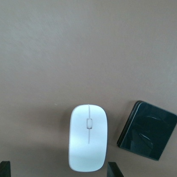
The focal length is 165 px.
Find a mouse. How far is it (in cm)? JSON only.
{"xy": [87, 137], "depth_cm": 25.1}
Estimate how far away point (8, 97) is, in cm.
25.4
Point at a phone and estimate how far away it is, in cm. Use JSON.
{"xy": [147, 136], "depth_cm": 25.7}
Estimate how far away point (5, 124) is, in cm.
26.1
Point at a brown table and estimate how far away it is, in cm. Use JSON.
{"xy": [17, 63], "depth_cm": 24.6}
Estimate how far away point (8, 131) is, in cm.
26.4
